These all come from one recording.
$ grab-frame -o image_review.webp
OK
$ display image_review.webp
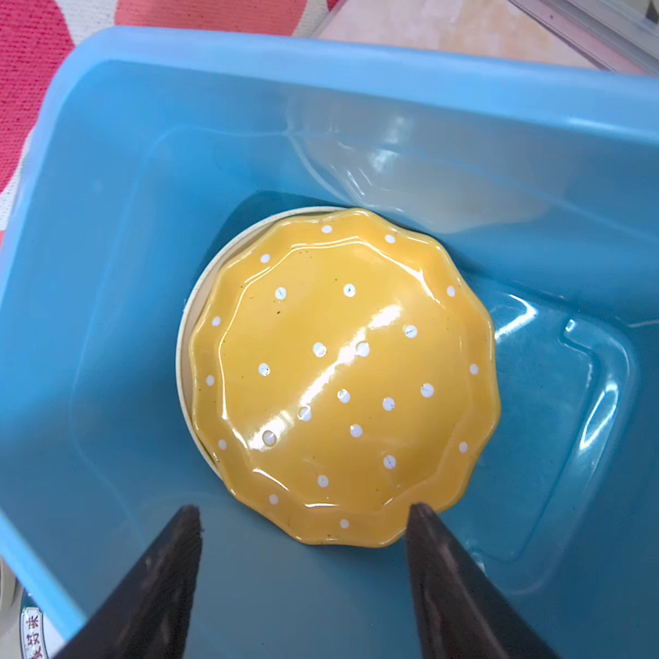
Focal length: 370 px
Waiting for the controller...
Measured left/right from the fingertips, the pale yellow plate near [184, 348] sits 3 in left.
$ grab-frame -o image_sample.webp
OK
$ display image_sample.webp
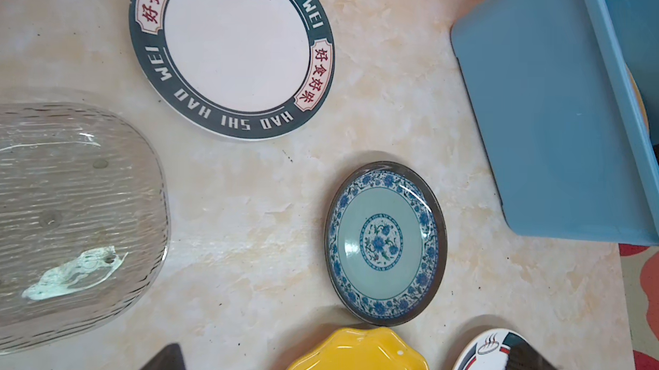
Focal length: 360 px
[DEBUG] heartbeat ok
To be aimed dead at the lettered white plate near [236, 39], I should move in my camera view up.
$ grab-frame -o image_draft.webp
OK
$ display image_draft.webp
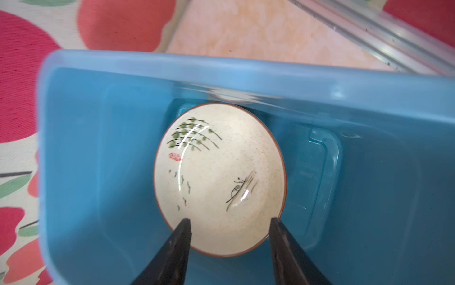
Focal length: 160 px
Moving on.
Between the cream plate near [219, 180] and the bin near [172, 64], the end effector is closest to the bin.
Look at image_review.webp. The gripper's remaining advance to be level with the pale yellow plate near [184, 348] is 6 in.
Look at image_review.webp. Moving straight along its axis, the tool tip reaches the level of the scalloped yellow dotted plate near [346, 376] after 5 in.
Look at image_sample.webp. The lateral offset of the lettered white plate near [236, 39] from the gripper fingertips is 4 in left.
